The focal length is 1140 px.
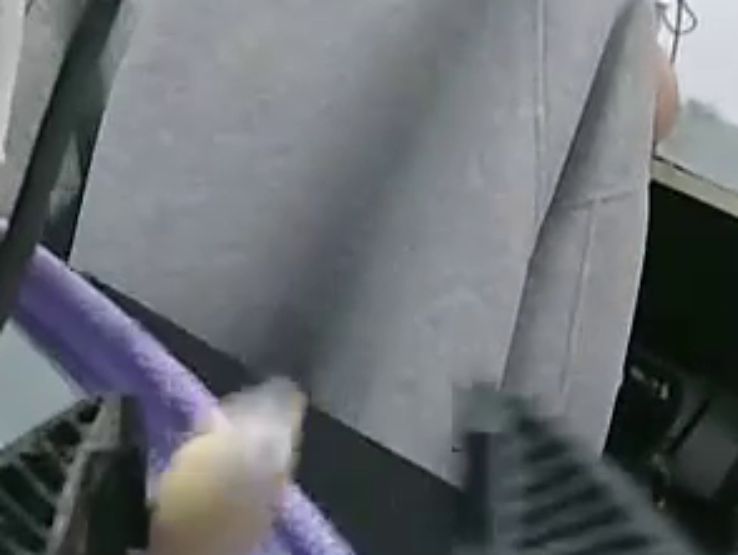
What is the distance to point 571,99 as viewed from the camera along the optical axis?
1.965 ft

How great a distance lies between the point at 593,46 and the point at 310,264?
18.9 centimetres

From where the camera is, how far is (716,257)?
1458 mm

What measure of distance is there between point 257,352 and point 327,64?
170mm

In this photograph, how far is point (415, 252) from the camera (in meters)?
0.624

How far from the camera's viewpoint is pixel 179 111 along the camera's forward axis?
608mm

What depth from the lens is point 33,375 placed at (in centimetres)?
43.6

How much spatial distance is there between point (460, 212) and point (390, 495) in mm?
191

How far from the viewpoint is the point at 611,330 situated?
2.171 ft

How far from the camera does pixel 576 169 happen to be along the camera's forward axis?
629mm

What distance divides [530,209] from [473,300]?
57mm

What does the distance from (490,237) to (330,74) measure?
0.397 ft

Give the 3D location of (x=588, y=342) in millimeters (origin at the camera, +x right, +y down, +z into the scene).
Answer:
(121, 36, 657)

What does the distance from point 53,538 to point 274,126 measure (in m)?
0.518

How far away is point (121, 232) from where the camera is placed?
626 millimetres

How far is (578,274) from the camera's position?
2.106 feet

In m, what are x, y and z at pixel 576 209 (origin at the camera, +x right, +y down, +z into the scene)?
(0.112, -0.037, 0.634)

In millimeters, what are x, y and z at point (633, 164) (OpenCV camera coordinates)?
(143, -62, 639)
